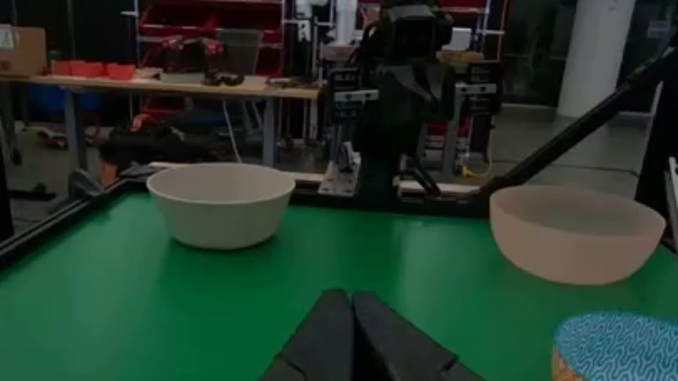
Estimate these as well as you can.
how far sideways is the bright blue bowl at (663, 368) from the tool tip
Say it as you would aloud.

Right: twenty-one centimetres.

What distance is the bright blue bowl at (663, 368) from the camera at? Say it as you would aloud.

Thirty-four centimetres.

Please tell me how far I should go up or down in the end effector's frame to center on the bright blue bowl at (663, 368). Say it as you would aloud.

Down: fifteen centimetres.

